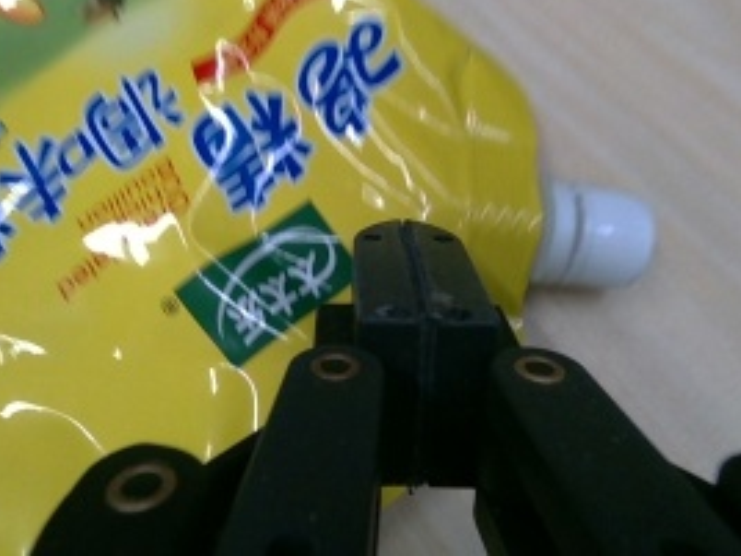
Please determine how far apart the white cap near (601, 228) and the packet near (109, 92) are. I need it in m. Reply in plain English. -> My estimate is 0.102 meters.
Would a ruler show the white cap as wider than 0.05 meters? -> No.
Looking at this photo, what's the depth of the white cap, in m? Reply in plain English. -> 0.115 meters, roughly.
